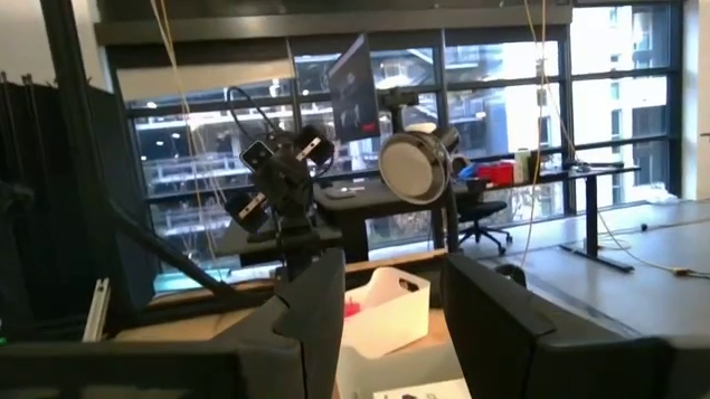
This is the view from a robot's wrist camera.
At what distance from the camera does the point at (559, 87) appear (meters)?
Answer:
3.729 m
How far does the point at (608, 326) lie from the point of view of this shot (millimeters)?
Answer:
1999 mm
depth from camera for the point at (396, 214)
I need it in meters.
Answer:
1.122 m
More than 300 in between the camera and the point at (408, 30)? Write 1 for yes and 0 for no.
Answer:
0
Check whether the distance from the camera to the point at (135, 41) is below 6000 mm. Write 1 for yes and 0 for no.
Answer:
1
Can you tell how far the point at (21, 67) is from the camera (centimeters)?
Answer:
220.1 cm
